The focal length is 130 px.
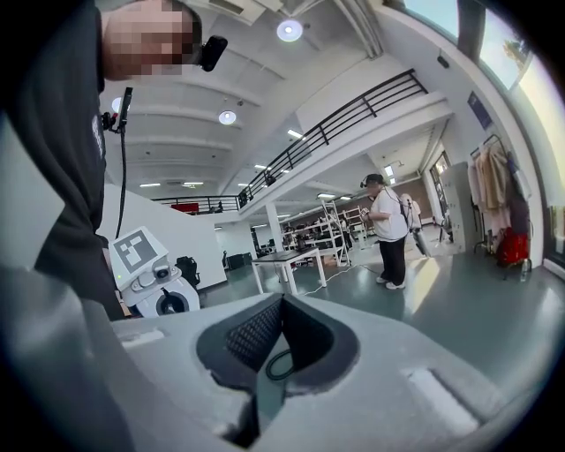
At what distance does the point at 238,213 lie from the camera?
612.6 centimetres

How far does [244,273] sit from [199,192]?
6453mm

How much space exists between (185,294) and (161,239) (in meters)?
4.201

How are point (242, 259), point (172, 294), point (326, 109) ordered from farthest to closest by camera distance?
point (242, 259) → point (326, 109) → point (172, 294)

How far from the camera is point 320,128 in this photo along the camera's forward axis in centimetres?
285.4

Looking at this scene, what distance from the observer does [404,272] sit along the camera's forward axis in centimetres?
136.1

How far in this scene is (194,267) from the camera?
2.320m

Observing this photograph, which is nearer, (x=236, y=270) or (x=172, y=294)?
(x=172, y=294)

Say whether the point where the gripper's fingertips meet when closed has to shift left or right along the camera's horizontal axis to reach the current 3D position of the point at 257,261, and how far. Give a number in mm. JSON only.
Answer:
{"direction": "left", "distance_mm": 498}

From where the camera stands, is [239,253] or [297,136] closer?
[297,136]

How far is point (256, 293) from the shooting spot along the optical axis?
2602 mm

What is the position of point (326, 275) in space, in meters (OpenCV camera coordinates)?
(0.867, 1.037, 2.661)

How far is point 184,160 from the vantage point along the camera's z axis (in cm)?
527.3

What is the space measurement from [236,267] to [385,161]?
7.458 m

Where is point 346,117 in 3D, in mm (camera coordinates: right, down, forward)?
(1393, -2483, 2370)

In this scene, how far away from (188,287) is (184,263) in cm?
324.5

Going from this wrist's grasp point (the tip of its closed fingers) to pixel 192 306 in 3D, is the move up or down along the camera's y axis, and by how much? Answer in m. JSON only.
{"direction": "down", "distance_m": 0.070}

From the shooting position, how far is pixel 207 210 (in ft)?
18.254

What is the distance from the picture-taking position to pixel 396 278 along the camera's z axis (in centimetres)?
139.4

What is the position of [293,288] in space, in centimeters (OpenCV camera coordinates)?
(11.6, 85.3, 175.2)

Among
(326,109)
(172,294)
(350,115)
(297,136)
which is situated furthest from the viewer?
(297,136)

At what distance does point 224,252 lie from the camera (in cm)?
621.2

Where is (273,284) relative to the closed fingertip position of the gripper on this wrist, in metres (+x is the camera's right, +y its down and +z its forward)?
(-0.269, 1.285, 2.824)

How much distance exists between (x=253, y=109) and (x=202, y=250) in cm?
554.1

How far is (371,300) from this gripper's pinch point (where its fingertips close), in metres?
1.844

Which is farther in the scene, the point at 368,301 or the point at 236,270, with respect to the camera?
the point at 236,270

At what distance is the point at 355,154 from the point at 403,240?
1.884 meters
